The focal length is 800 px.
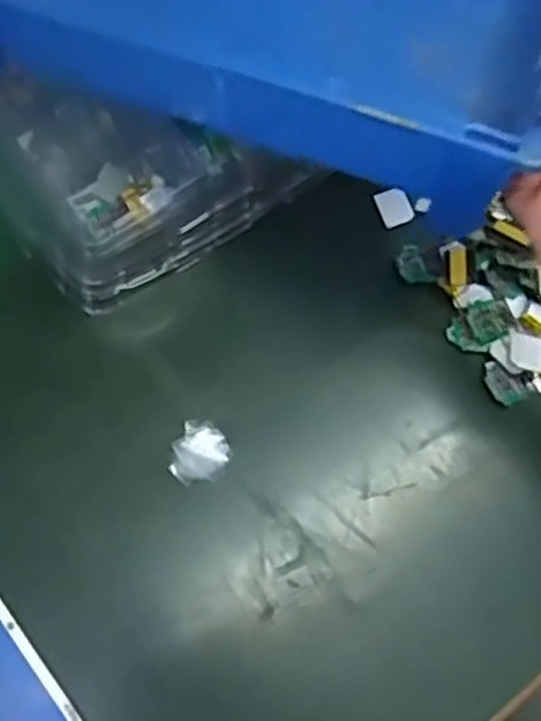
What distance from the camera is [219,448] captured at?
42.2 centimetres

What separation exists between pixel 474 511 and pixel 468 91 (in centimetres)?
31.1

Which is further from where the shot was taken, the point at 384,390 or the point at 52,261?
the point at 384,390

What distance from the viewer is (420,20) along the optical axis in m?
0.450

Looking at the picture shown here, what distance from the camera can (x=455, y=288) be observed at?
18.36 inches

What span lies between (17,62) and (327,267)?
217mm

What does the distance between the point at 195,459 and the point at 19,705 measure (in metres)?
0.141

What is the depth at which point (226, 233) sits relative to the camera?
45.5cm

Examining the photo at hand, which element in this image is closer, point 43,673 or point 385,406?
point 43,673

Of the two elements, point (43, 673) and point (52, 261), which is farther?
point (52, 261)

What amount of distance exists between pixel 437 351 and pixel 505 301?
0.047 metres

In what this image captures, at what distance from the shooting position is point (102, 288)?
0.421 metres

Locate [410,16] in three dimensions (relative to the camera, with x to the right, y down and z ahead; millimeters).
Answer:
(77, -193, 453)

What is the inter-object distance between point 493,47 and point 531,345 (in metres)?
0.161

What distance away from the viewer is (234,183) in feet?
1.425

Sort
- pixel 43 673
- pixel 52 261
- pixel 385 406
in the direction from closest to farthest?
pixel 43 673 < pixel 52 261 < pixel 385 406

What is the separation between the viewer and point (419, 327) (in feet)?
1.604

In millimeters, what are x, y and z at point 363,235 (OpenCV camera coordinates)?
(56, -76, 493)

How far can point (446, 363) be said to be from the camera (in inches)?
19.24

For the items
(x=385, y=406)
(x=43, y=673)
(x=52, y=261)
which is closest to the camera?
(x=43, y=673)

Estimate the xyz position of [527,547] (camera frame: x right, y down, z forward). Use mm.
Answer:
(180, 131, 595)

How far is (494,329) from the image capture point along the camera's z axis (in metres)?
0.461
